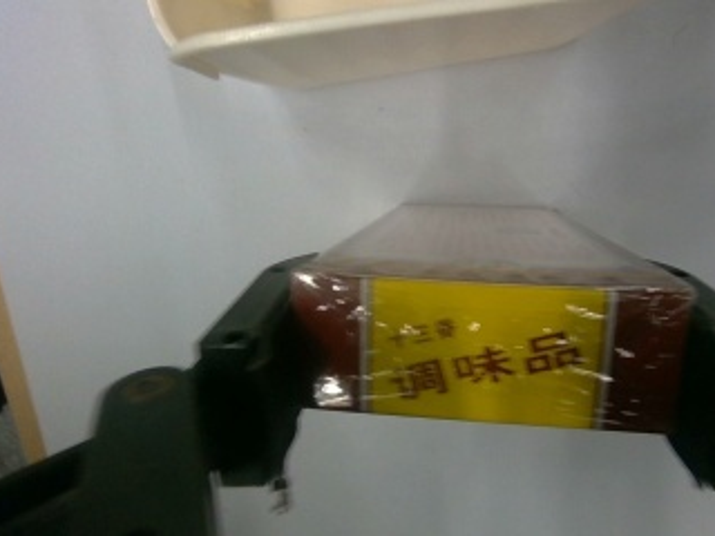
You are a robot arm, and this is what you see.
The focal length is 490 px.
Where should a robot be, left or right of the yellow end label @ (483,351), to pull it away from the side edge of the picture it's nearest?
=> left
Which way should I slide the crop box to centre the box @ (483,318), left or right?
=> right
